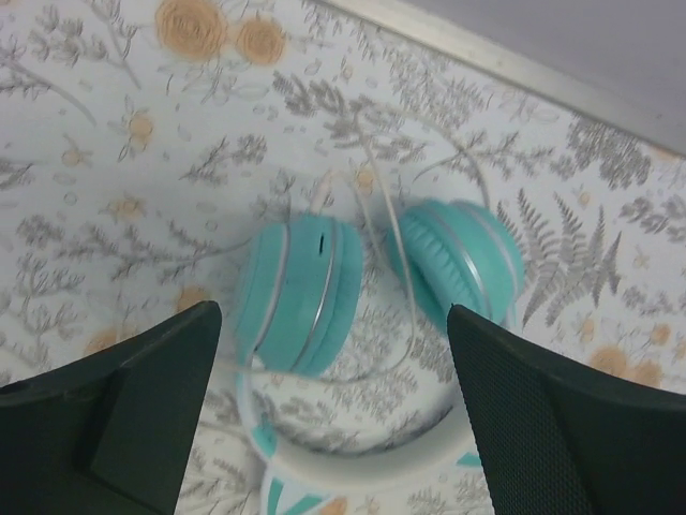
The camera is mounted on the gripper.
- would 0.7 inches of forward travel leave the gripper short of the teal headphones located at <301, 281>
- yes
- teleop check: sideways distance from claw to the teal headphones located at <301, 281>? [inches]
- left: 0.6 inches
